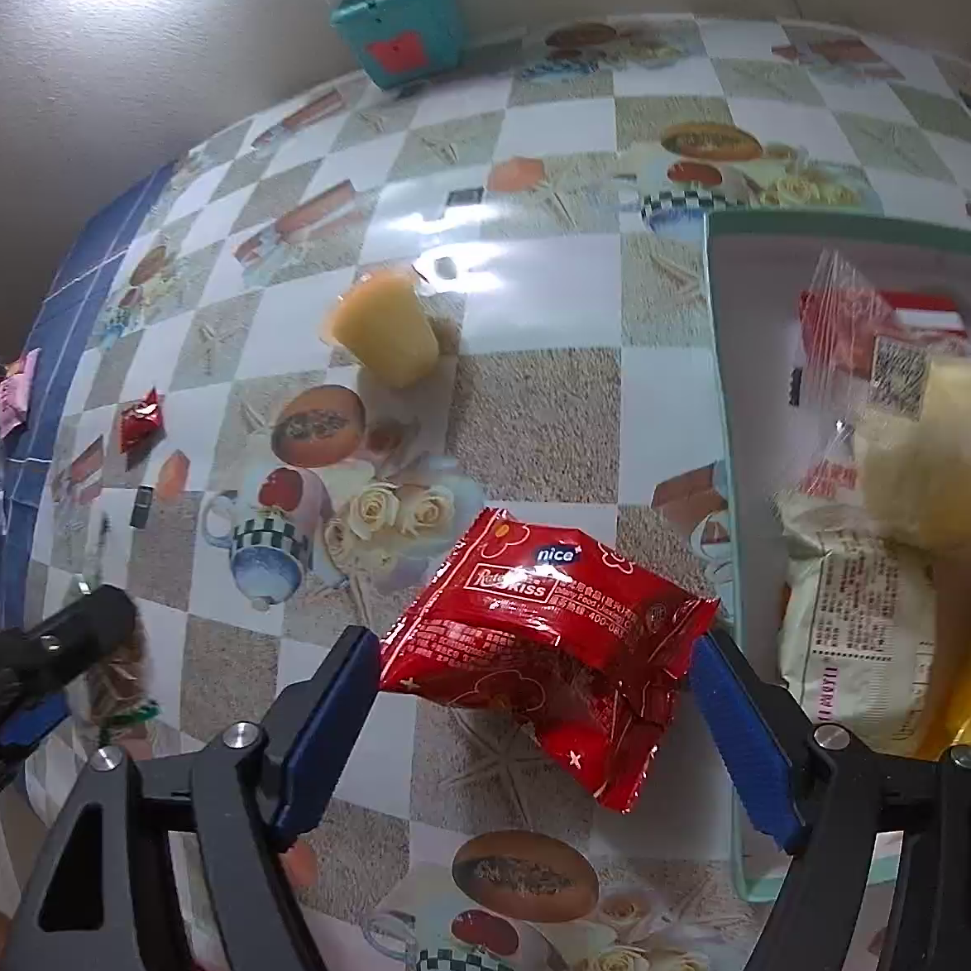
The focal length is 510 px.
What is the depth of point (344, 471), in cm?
20.1
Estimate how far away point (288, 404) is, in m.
0.219
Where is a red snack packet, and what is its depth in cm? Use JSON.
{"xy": [538, 624], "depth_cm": 12.8}
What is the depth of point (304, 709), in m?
0.080
